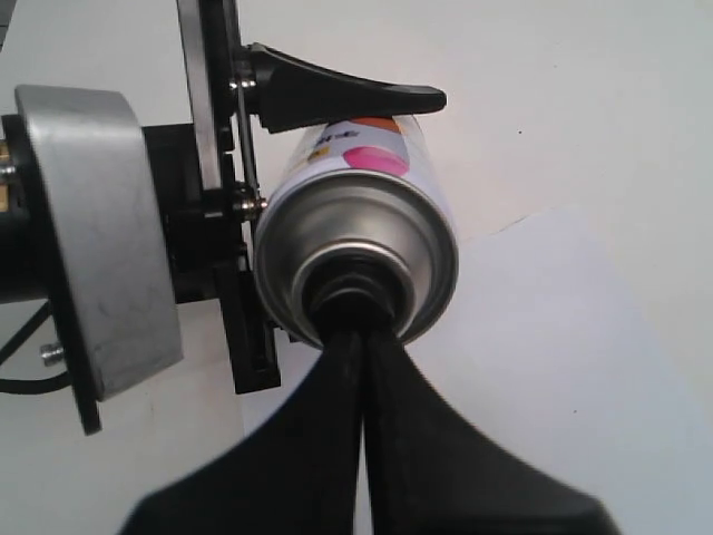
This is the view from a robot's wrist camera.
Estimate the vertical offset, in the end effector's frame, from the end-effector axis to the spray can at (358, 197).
1.3 in up
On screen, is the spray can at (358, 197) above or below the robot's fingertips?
above
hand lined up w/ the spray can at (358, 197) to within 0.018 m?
no
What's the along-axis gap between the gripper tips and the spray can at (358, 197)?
1.8 in
